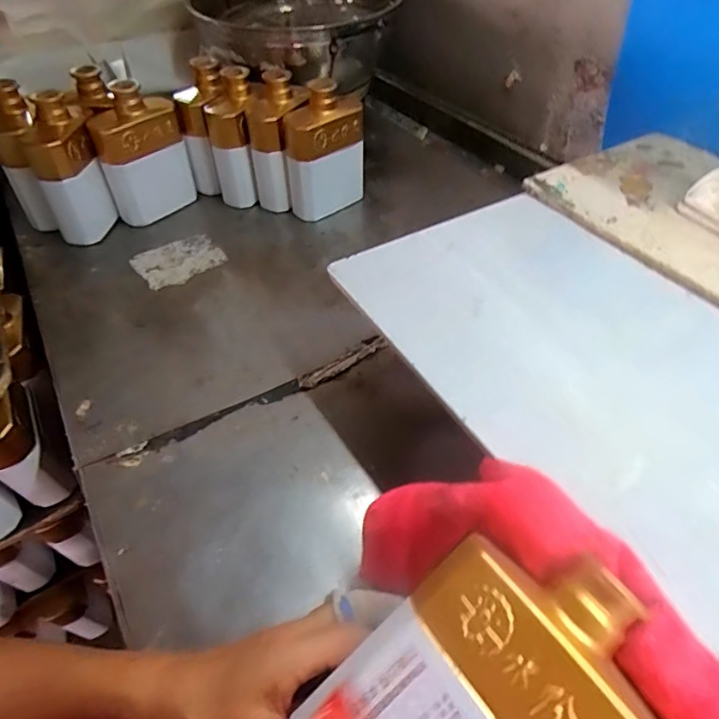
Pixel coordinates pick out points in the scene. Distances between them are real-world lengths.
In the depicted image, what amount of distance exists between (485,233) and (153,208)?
49.3 cm

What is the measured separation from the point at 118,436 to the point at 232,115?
430 mm

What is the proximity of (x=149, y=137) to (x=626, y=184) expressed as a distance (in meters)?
0.575

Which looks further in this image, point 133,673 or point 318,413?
point 318,413

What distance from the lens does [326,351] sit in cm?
53.2

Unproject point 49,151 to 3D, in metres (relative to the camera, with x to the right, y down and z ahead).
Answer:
(-0.381, -0.256, 0.603)

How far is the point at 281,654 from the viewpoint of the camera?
25.8 cm

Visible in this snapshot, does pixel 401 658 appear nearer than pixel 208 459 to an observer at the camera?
Yes

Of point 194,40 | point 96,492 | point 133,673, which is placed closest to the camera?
point 133,673

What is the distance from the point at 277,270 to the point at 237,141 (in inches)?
7.76

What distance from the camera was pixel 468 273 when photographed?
475 mm

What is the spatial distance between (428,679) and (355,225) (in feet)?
1.954

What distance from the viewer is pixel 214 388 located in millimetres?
504

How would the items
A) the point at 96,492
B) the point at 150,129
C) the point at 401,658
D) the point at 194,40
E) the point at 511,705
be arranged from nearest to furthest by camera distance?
the point at 511,705
the point at 401,658
the point at 96,492
the point at 150,129
the point at 194,40

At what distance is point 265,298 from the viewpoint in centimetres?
59.0

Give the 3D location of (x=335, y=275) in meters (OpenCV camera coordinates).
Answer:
(-0.021, -0.073, 0.431)

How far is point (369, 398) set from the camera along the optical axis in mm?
508

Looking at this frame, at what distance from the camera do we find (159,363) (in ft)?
1.734

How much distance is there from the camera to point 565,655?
0.662ft

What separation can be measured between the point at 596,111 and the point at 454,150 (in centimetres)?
22.2

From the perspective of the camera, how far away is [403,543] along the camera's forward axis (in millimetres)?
307

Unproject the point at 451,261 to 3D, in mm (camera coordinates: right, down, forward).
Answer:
(87, -92, 461)

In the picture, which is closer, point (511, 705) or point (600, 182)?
point (511, 705)
